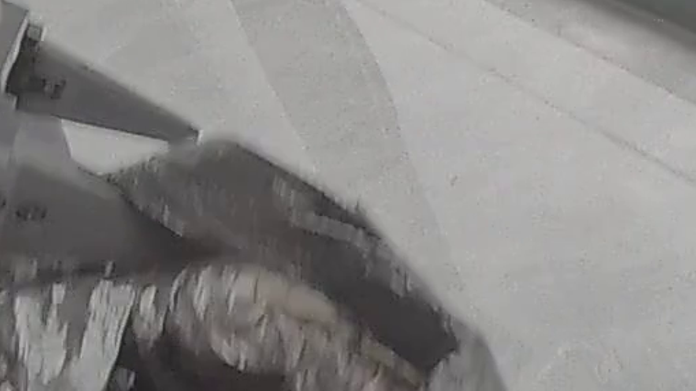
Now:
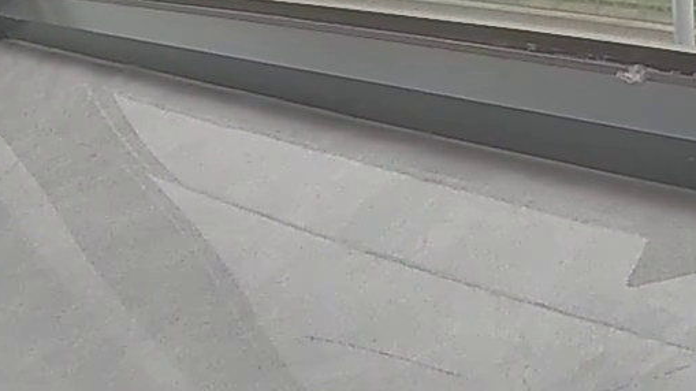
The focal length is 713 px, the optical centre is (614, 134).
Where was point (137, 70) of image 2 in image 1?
out of view
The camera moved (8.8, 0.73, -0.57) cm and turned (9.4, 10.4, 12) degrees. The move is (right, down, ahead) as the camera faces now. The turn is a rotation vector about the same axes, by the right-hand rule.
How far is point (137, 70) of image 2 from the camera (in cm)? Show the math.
Match in image 1: out of view, so can't triangulate
Estimated depth ≈ 71.8 cm
